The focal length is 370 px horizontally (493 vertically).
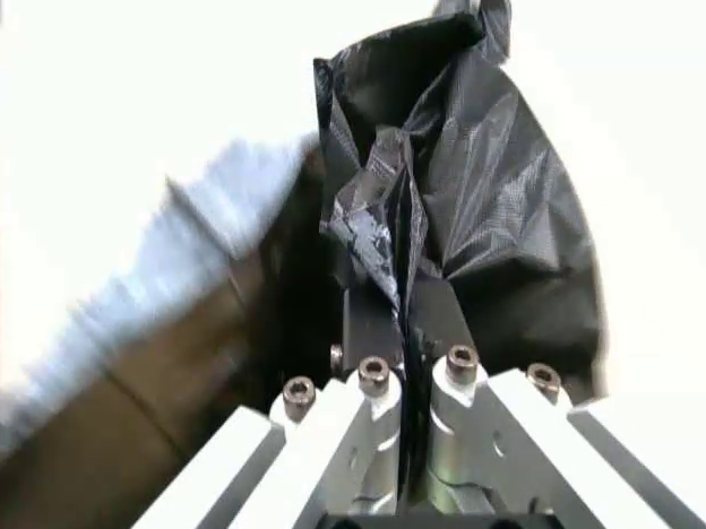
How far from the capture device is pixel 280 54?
0.371 meters

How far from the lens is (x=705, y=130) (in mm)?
256

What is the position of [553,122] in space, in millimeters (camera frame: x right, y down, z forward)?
(158, -84, 289)

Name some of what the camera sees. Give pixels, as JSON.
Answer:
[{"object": "garbage bag", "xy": [378, 222]}]

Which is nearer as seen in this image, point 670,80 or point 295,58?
point 670,80

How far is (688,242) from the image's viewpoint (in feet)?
0.862

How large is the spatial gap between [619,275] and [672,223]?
0.043m

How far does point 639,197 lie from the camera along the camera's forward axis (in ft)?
0.891

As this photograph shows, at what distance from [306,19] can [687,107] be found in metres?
0.316

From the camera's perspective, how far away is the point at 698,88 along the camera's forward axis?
256 millimetres

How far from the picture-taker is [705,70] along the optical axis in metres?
0.254

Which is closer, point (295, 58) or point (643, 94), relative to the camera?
point (643, 94)

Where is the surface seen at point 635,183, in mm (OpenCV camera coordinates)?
(211, -45, 272)

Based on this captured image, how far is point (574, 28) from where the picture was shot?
0.281 meters

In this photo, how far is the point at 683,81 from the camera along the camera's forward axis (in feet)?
0.849

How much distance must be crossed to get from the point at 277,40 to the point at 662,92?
1.074 feet
